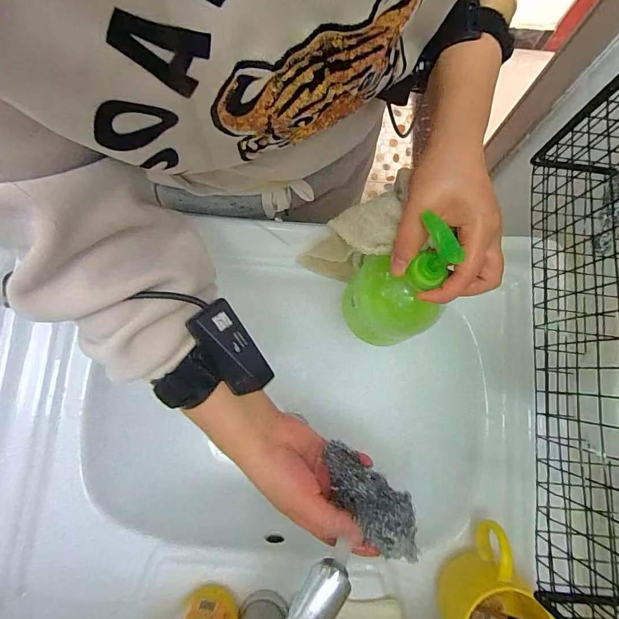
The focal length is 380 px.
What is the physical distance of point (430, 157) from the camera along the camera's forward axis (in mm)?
278

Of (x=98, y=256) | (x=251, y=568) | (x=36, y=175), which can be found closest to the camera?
(x=36, y=175)

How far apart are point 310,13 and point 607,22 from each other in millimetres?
397

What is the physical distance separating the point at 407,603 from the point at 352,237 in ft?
1.248

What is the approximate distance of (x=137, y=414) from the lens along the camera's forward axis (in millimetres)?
485

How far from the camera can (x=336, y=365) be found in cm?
56.8

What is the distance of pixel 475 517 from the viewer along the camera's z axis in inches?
16.42

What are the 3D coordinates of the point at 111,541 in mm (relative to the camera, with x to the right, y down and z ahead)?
(-211, 249, 426)

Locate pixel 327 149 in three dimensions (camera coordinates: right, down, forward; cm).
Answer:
(1.8, -15.3, 35.7)

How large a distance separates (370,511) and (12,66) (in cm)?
37.1

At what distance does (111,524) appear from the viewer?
0.431 m

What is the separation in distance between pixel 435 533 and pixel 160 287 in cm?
41.1

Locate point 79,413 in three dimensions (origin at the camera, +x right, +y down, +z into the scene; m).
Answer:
(-0.258, 0.117, 0.443)

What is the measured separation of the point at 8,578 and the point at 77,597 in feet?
0.226

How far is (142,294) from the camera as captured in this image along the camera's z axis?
26.3cm

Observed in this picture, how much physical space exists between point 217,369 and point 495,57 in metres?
0.316

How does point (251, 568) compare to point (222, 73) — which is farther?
point (251, 568)

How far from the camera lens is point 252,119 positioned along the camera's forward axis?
0.715ft

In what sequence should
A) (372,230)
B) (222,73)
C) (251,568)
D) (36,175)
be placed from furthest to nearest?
(251,568) → (372,230) → (36,175) → (222,73)

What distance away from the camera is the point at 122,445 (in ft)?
1.529

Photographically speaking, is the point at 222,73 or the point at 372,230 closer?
the point at 222,73

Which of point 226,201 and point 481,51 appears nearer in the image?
point 481,51

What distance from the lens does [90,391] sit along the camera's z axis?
0.451 m
